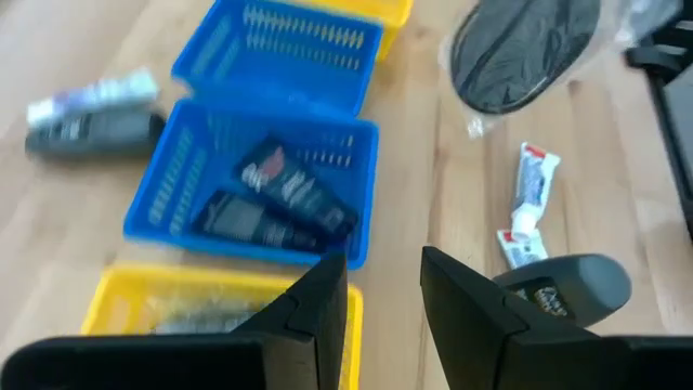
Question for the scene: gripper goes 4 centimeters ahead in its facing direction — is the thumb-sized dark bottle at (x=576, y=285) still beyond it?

yes

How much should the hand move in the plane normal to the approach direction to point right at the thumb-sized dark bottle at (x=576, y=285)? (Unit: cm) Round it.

You'd move 10 centimeters to the right and 4 centimeters down.

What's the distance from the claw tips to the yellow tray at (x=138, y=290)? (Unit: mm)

182 millimeters in a straight line.

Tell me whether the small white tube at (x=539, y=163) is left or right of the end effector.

From what I can see, right.

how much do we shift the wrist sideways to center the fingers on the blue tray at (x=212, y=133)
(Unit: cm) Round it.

12 centimeters to the left, roughly.

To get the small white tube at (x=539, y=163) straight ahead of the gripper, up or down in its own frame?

To aim directly at the small white tube at (x=539, y=163), the end effector must shift, in its own frame, down.

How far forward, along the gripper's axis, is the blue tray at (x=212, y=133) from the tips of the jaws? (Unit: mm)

186 millimeters or so.

